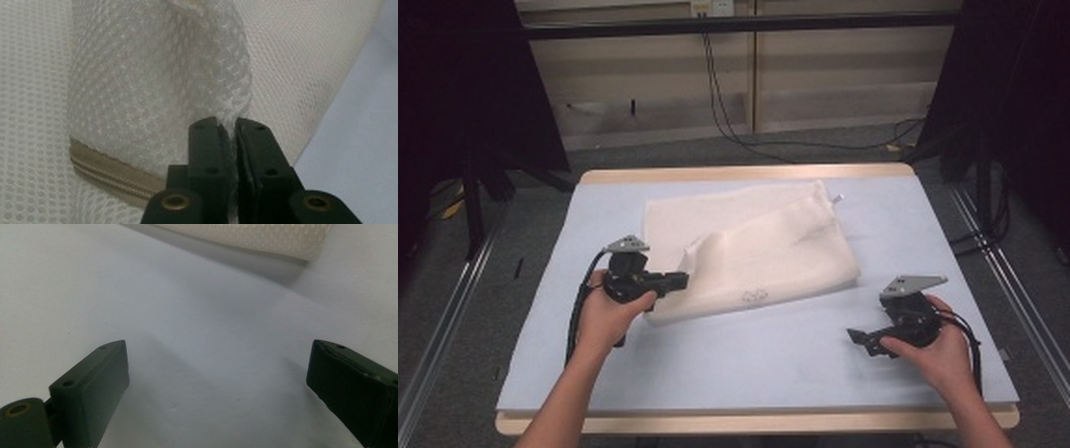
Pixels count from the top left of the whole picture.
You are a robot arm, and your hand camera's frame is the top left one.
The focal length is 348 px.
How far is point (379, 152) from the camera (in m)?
0.243
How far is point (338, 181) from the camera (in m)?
0.216
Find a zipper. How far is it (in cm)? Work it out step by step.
Pixel: (102, 170)
Endpoints: (106, 187), (119, 160)
Apparent size = sqrt((119 - 106)**2 + (187 - 160)**2) = 30 px
Real size ~ 1.3 cm
Distance = focal length * real size / apparent size = 348 * 1.3 / 30 = 15.1 cm
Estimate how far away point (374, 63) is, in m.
0.306
